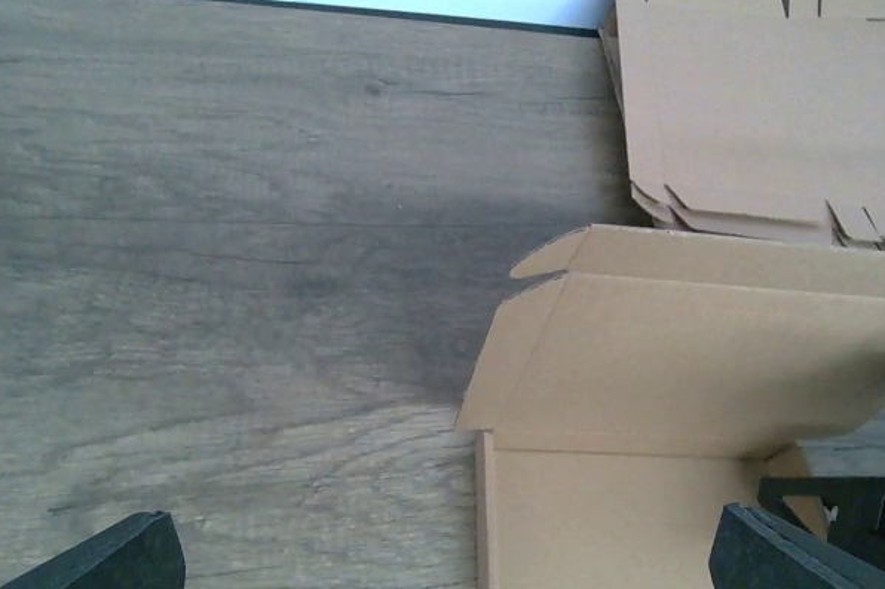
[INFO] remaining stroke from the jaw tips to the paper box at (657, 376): 18 cm
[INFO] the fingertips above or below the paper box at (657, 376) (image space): below
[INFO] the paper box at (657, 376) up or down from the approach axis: down
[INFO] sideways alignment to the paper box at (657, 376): 10 cm to the right
